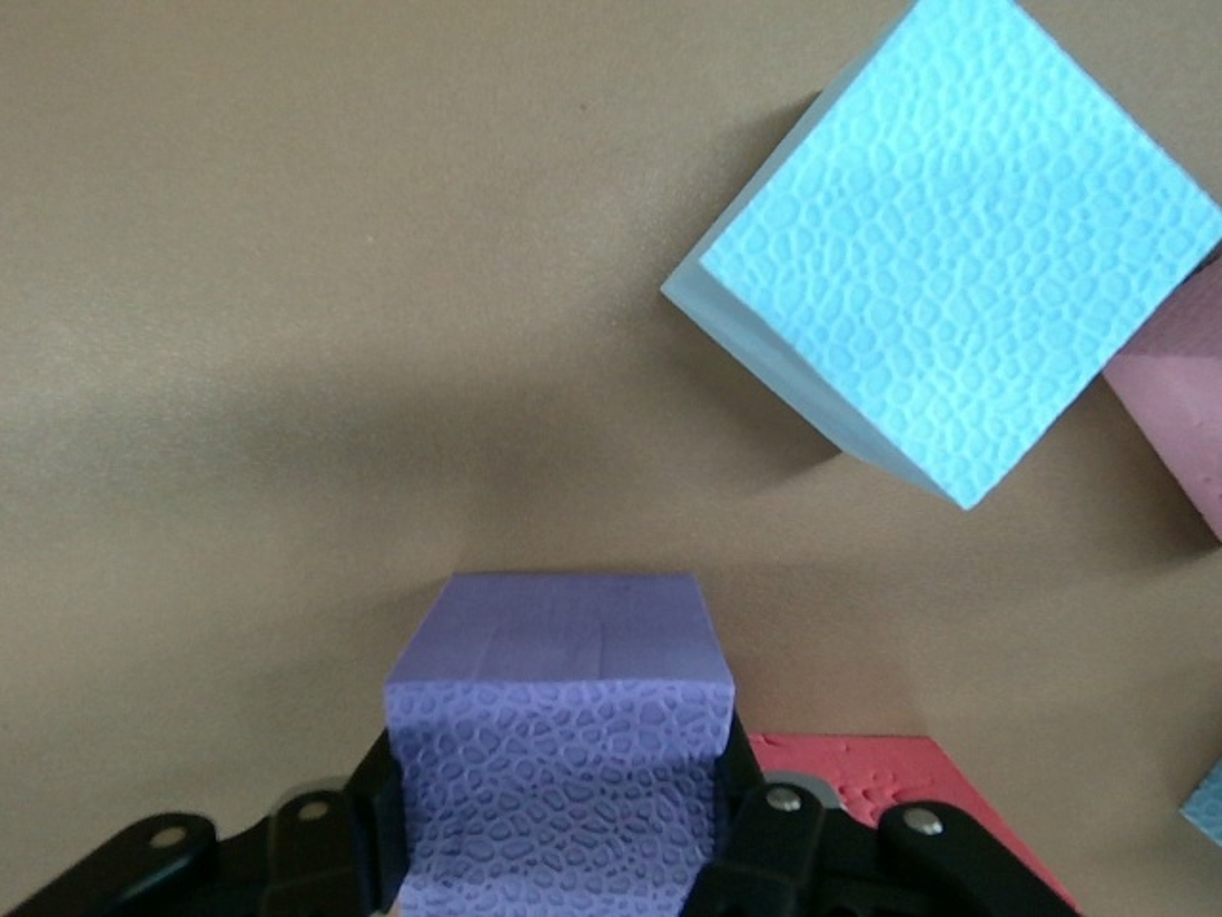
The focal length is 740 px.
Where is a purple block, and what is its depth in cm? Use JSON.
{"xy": [562, 705], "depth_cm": 12.6}
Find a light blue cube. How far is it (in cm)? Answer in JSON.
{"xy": [965, 228], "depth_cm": 10.9}
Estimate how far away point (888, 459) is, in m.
0.131
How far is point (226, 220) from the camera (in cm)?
16.4
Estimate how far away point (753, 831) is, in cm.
10.5
